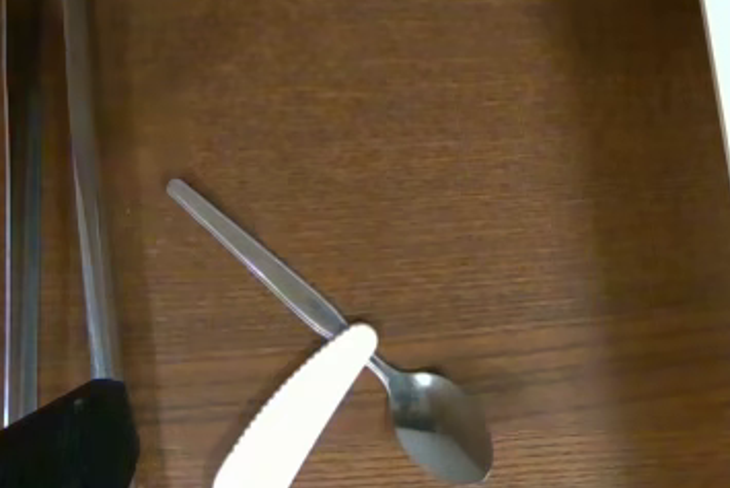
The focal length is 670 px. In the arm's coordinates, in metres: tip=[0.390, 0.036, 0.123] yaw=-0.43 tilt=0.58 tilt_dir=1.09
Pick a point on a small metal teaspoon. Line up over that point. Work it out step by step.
Small metal teaspoon: at (330, 328)
Going straight down, the gripper lands at: (438, 323)
Gap right in the image ≈ -0.036 m
Gap up in the image ≈ -0.002 m
Image right, in the arm's axes = (cos(yaw), sin(yaw)) = (cos(-0.43), sin(-0.43)) = (0.909, -0.417)
Image up, in the arm's axes = (-sin(yaw), cos(yaw)) = (0.417, 0.909)
Move = gap right × image right + gap up × image up = -0.036 × (0.909, -0.417) + (-0.002) × (0.417, 0.909) = (-0.034, 0.013) m
Goal = tip + move = (0.390, 0.036) + (-0.034, 0.013) = (0.356, 0.049) m
Distance to move = √((-0.034)² + 0.013²) = 0.036 m
Lined up to begin with (within 0.02 m)? 0.036 ≥ 0.02, so no
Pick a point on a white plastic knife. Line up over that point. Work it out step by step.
White plastic knife: at (288, 443)
Going straight down, the gripper lands at: (438, 323)
Gap right in the image ≈ -0.048 m
Gap up in the image ≈ -0.039 m
Image right, in the arm's axes = (cos(yaw), sin(yaw)) = (cos(-0.43), sin(-0.43)) = (0.909, -0.417)
Image up, in the arm's axes = (-sin(yaw), cos(yaw)) = (0.417, 0.909)
Move = gap right × image right + gap up × image up = -0.048 × (0.909, -0.417) + (-0.039) × (0.417, 0.909) = (-0.060, -0.015) m
Goal = tip + move = (0.390, 0.036) + (-0.060, -0.015) = (0.330, 0.021) m
Distance to move = √((-0.060)² + (-0.015)²) = 0.062 m
Lined up to begin with (within 0.02 m)? 0.062 ≥ 0.02, so no
